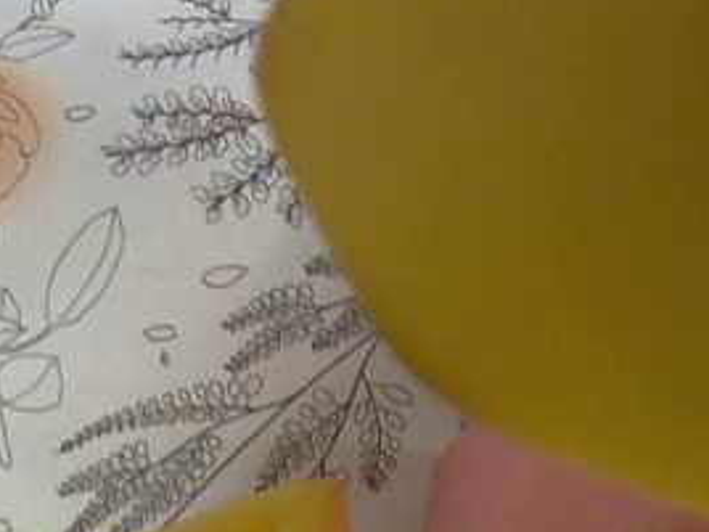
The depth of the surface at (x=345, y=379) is 16.3cm.
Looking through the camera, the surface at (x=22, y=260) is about 16.2cm away.
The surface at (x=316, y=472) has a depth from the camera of 15.7cm.
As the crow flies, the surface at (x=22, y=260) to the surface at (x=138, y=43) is 4.4cm.
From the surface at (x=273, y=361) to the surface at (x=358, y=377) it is 1.3cm.
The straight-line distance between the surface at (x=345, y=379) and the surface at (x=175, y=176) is 4.3cm.
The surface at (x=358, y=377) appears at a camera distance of 16.4cm.
